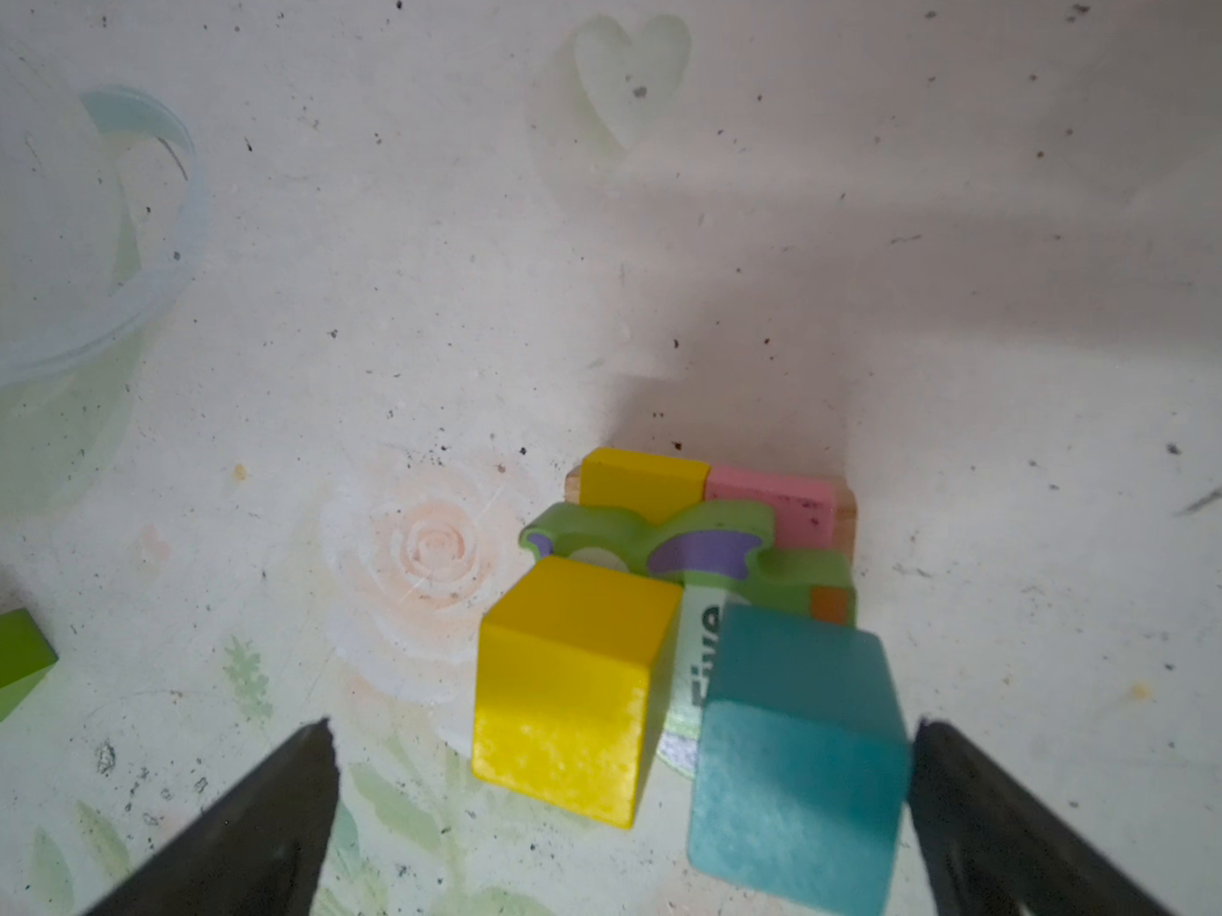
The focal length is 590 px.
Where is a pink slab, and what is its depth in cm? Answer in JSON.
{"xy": [800, 497], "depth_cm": 12.8}
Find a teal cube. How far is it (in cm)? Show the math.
Position in the image: (806, 768)
Endpoints: (699, 741), (909, 783)
Span in pixels = √((909 − 699)² + (783 − 741)²) = 214 px
Actual span ≈ 3.0 cm
Distance = focal length × actual span ÷ span in pixels = 590 × 3.0 ÷ 214 = 8.3 cm
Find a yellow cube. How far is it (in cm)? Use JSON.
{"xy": [578, 636], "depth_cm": 9.8}
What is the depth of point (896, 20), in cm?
14.8
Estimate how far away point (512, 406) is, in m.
0.193
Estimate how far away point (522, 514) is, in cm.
19.8
